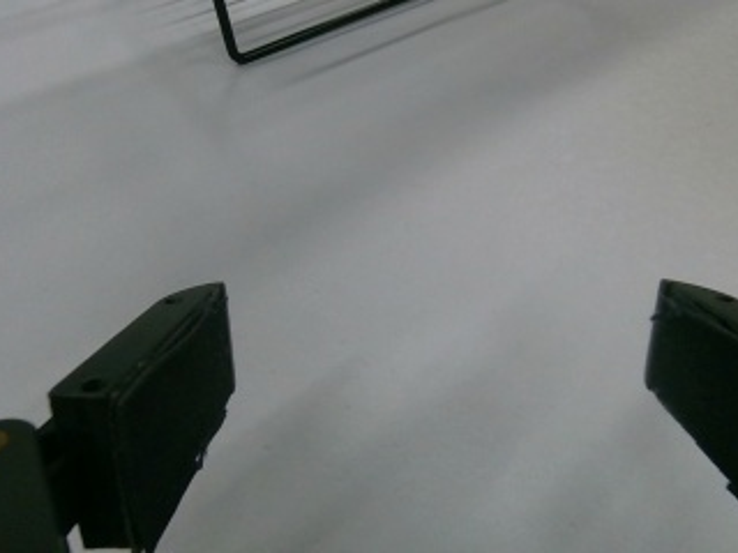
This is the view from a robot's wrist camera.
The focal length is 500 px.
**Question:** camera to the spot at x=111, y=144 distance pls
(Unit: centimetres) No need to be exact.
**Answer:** 19 cm

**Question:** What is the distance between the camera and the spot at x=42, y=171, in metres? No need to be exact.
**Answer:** 0.18 m

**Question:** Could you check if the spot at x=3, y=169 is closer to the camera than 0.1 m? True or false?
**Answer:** false

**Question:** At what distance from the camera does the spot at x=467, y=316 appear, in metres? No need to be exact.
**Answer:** 0.15 m

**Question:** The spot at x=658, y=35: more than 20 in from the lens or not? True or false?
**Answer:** false

